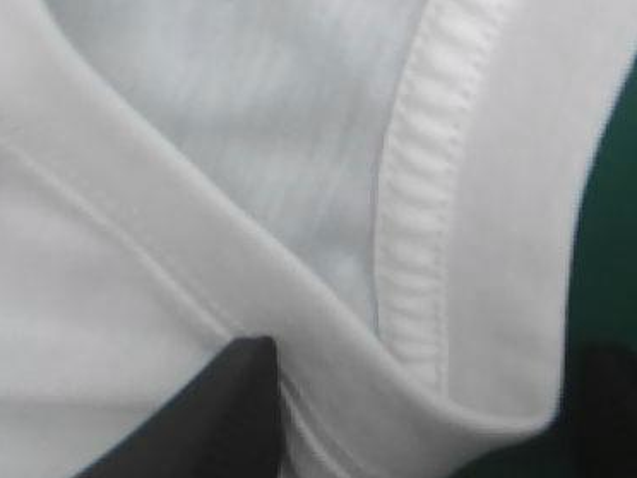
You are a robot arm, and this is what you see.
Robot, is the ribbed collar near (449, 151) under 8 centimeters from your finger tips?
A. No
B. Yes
B. Yes
